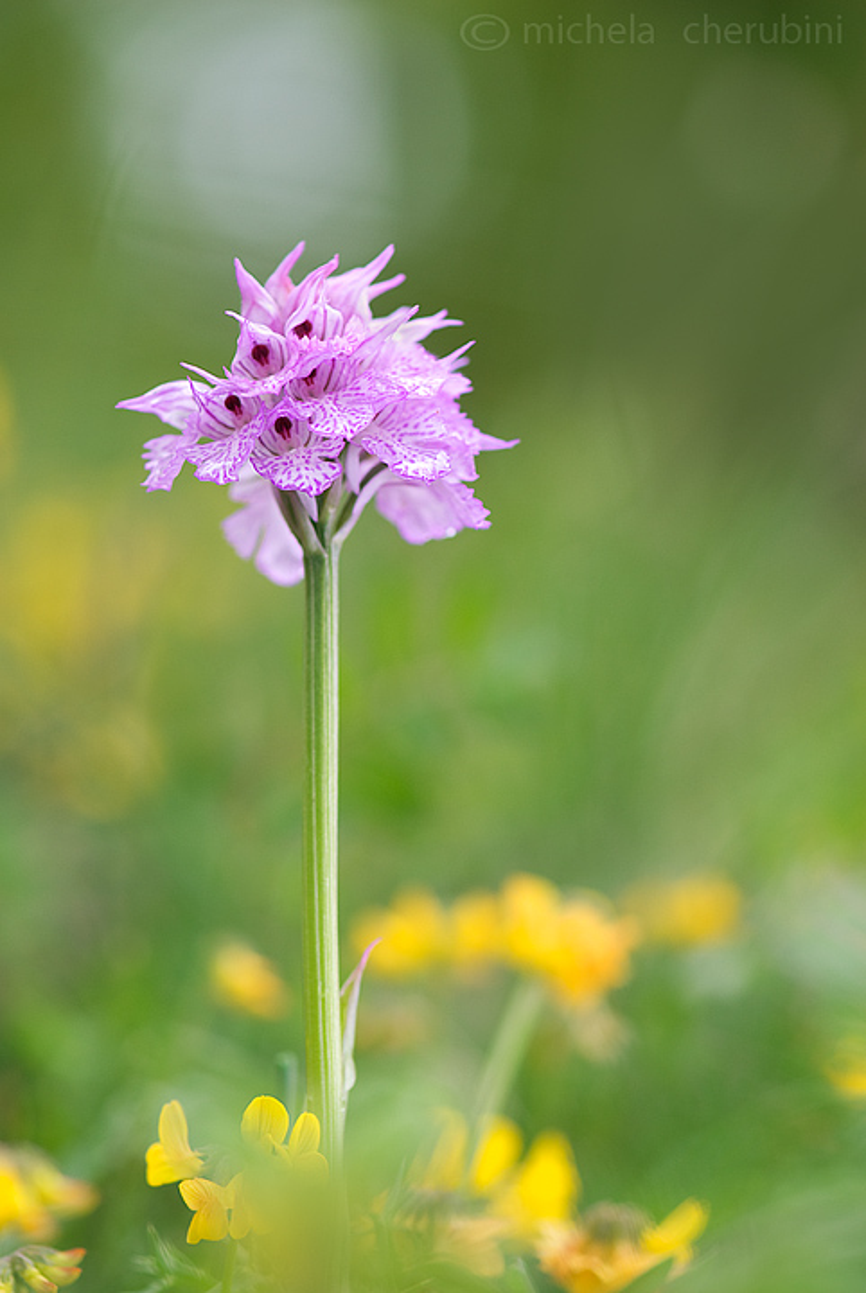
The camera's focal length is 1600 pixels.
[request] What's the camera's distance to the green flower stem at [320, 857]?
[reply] 14.3 cm.
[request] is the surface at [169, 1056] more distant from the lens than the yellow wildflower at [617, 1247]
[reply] Yes.
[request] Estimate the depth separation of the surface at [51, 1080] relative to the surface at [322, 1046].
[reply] 9.2 cm.
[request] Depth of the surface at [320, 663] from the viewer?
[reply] 14.4 cm.
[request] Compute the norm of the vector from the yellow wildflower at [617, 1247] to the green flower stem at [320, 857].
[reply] 5.5 cm.
